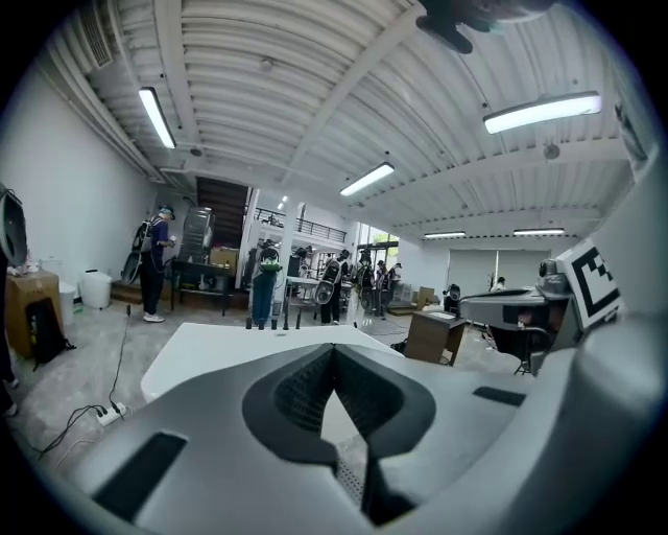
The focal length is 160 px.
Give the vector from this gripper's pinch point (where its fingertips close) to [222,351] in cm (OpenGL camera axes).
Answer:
(-60.9, -41.0, -60.3)

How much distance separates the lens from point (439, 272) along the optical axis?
4.59 m

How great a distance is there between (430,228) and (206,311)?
561.0cm

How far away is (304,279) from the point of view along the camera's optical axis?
348.7cm

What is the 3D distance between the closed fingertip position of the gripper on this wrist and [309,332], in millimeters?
1255

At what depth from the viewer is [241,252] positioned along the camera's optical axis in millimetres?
3113

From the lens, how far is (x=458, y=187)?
2.12 meters

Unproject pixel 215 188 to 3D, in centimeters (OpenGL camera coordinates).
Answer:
(-267.6, 181.8, -294.4)

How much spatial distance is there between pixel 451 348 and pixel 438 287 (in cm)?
340.9

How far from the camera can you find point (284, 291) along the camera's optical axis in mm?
3313

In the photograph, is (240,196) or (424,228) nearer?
(240,196)

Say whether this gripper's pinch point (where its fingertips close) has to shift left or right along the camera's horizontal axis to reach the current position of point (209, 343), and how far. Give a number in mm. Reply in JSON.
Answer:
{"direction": "left", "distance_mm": 728}

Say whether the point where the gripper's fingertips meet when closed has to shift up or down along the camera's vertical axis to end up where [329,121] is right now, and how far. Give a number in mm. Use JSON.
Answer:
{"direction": "up", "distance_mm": 1821}

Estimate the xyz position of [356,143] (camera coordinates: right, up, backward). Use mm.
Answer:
(335, 1702, -1840)

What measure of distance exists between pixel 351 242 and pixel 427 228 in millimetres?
2316

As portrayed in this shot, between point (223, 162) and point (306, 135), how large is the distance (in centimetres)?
197.1

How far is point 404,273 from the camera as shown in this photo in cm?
526.9

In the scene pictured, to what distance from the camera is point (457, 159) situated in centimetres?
158.7

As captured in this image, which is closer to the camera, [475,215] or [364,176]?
[364,176]

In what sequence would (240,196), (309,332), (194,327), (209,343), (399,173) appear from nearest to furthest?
(209,343), (194,327), (309,332), (399,173), (240,196)

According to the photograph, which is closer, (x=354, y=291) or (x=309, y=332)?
(x=309, y=332)

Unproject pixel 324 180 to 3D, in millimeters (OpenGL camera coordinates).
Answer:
(-147, 1628, -2733)

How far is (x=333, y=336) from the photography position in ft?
4.08

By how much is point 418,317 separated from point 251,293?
2.63m

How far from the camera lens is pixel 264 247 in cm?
254.6

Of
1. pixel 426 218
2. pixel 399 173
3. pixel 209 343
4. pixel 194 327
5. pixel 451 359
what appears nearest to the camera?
pixel 209 343

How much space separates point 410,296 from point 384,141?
15.309 feet
